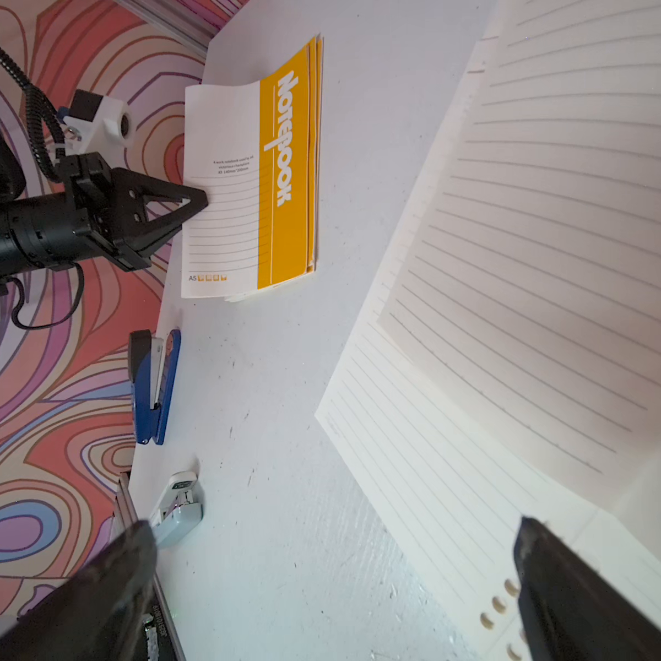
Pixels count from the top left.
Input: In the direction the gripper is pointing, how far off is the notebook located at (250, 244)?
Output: 11.5 inches or so.
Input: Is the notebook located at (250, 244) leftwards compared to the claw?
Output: Yes
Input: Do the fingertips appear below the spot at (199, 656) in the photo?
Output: No.
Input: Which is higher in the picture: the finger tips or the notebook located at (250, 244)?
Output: In the picture, the notebook located at (250, 244) appears higher than the finger tips.
